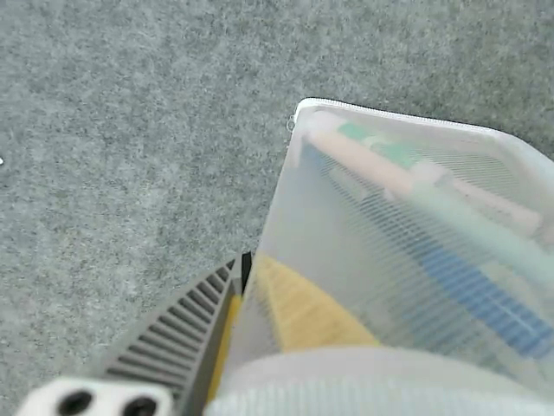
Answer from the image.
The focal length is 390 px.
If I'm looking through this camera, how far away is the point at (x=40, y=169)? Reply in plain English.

Measured from the camera, the point at (x=40, y=169) is 216 mm away.

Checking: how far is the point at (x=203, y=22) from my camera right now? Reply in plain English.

The point at (x=203, y=22) lies at roughly 189 mm from the camera.

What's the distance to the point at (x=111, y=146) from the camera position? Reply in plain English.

In camera coordinates, the point at (x=111, y=146) has a depth of 211 mm.

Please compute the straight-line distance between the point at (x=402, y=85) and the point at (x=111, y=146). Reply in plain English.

The Euclidean distance from the point at (x=402, y=85) to the point at (x=111, y=146) measures 172 mm.

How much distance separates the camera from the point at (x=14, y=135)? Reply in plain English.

The distance between the lens and the point at (x=14, y=135) is 210 mm.

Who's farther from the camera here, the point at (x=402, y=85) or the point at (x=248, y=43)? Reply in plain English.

In terms of distance to the camera, between the point at (x=402, y=85) and the point at (x=248, y=43) the larger belongs to the point at (x=402, y=85).

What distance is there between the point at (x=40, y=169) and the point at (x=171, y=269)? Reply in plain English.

The distance from the point at (x=40, y=169) to the point at (x=171, y=269) is 91 mm.

